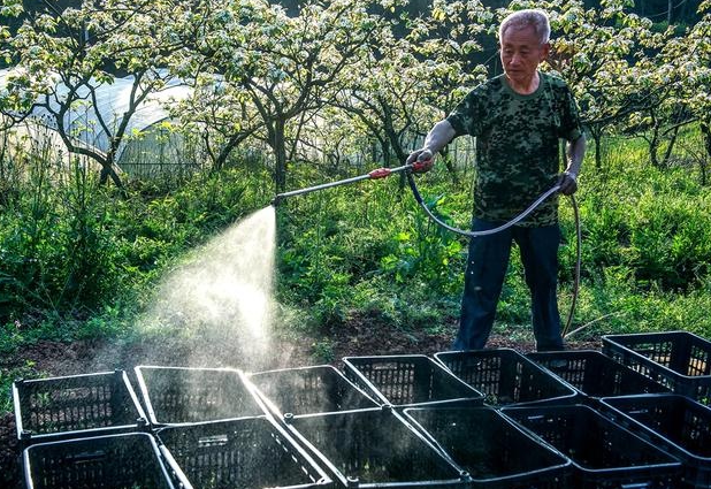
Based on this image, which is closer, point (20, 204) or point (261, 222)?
point (20, 204)

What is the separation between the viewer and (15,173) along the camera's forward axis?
674cm

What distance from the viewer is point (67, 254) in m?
5.42

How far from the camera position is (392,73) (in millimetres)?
9798

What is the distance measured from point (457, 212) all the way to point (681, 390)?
17.7ft

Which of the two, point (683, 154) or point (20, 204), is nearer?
point (20, 204)

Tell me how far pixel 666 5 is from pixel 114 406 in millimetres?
33857

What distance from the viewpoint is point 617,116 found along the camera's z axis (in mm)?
10983

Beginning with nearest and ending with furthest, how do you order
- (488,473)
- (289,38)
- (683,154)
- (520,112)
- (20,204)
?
(488,473) < (520,112) < (20,204) < (289,38) < (683,154)

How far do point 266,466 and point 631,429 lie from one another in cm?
138

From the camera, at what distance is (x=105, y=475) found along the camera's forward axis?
270 cm

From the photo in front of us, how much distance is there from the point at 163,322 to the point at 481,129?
2227mm

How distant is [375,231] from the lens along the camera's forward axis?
24.1 ft

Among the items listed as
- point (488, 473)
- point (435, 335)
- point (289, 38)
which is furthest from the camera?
point (289, 38)

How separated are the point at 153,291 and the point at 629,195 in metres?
7.25

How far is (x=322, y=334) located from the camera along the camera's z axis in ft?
16.6

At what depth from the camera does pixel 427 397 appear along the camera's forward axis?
3.63 m

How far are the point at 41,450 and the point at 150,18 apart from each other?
22.7ft

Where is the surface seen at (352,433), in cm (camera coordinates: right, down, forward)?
(-1, 71, 299)

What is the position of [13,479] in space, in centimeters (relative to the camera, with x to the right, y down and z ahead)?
(-136, 93, 316)

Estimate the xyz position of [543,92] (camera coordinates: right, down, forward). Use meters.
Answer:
(0.95, -0.77, 4.03)

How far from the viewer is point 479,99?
405cm
